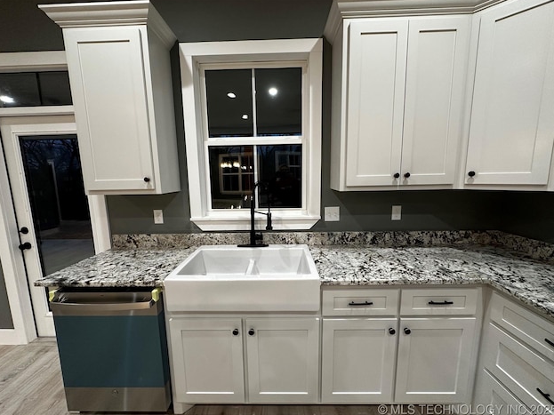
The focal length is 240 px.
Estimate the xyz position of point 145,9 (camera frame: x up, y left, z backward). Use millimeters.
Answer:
(1127, 749, -1376)

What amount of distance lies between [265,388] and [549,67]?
7.63 ft

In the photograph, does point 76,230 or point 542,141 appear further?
point 76,230

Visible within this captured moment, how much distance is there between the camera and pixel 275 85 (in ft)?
6.27

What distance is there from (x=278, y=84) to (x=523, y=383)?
2.26 m

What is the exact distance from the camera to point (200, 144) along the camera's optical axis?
6.24ft

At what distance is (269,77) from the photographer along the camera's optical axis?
190 centimetres

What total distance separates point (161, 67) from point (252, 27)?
27.9 inches

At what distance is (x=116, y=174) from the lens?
5.16 feet

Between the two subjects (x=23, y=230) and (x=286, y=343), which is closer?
(x=286, y=343)

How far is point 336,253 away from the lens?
1729mm

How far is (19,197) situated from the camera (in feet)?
6.65

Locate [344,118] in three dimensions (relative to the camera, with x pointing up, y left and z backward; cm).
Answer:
(56, -42, -152)

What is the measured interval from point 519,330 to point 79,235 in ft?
9.99

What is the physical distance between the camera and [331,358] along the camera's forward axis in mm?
1406

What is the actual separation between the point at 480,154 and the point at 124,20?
225cm

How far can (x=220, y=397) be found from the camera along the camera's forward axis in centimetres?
146

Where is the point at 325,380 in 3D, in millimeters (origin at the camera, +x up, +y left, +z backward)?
(-1032, -285, -1435)

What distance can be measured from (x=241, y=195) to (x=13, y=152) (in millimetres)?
1899

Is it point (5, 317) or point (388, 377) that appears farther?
point (5, 317)

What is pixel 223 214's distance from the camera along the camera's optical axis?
2.02 metres
